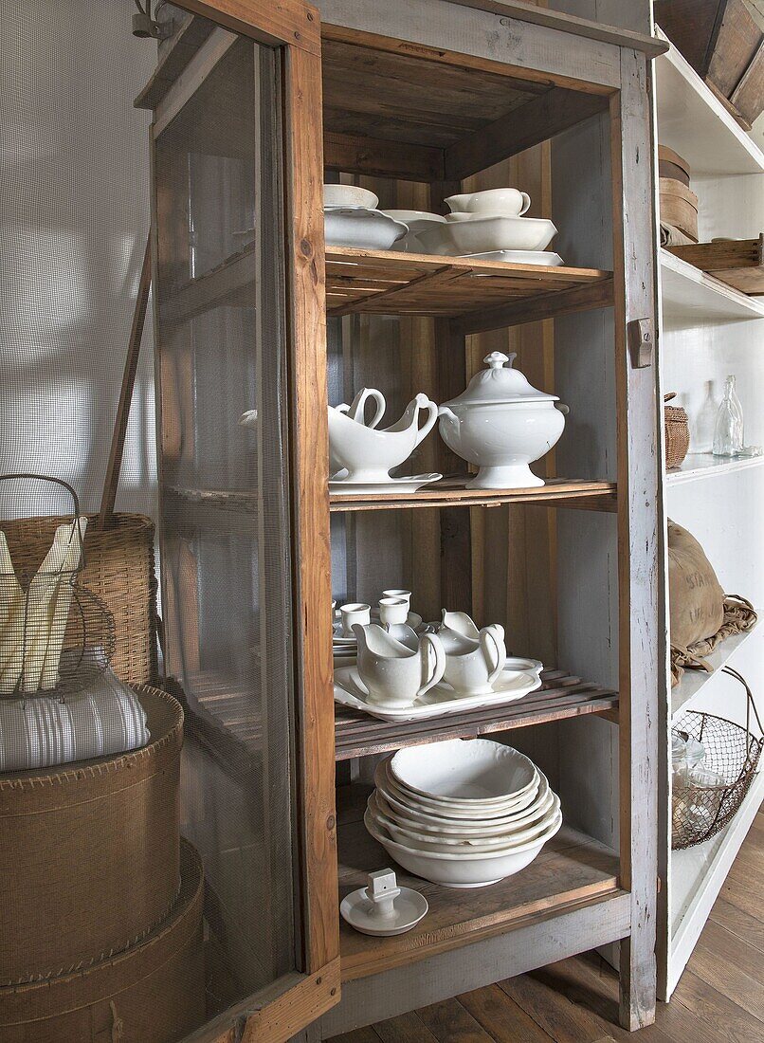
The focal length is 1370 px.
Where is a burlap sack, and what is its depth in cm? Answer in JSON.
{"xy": [691, 591], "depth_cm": 292.2}
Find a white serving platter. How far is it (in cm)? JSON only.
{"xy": [430, 699], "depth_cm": 244.2}
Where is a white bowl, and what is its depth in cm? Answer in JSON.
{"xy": [462, 864], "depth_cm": 239.8}
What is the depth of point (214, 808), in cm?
199.5
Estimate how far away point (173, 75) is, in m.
1.897
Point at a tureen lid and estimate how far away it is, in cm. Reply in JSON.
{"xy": [500, 385], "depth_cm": 244.1}
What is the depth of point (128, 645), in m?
1.900
